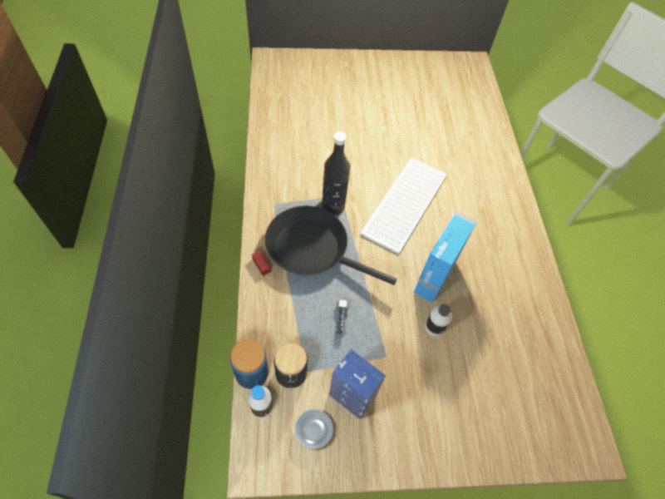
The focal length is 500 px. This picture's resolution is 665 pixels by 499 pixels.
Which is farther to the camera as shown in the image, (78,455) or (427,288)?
(427,288)

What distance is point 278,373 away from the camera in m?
1.188

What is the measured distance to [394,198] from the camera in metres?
1.585

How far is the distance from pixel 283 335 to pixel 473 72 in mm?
1299

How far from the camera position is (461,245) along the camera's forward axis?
1.269 metres

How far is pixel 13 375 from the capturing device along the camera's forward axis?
6.559 feet

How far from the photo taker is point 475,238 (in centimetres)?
154.2

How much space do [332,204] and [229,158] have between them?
132.2 centimetres

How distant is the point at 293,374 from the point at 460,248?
0.514 metres

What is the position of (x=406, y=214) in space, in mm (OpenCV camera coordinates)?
(230, -107, 1553)

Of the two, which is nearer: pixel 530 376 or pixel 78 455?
pixel 78 455

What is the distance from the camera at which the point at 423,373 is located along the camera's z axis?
1.304 meters

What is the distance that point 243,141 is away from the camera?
2733 millimetres

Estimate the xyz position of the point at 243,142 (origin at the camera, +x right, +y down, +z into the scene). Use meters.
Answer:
(-0.481, -0.580, 2.730)

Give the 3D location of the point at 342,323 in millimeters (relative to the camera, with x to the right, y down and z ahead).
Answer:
(25, 198, 1341)

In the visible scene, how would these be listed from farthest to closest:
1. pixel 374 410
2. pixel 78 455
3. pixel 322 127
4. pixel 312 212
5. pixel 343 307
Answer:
pixel 322 127
pixel 312 212
pixel 343 307
pixel 374 410
pixel 78 455

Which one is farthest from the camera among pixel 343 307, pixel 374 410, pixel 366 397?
pixel 343 307

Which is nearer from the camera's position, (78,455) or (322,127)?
(78,455)

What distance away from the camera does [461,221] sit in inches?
51.53

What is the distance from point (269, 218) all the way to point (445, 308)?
1.958 ft

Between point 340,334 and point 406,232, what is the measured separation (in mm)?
393

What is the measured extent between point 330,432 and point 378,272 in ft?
1.434

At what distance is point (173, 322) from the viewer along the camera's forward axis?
5.513 ft
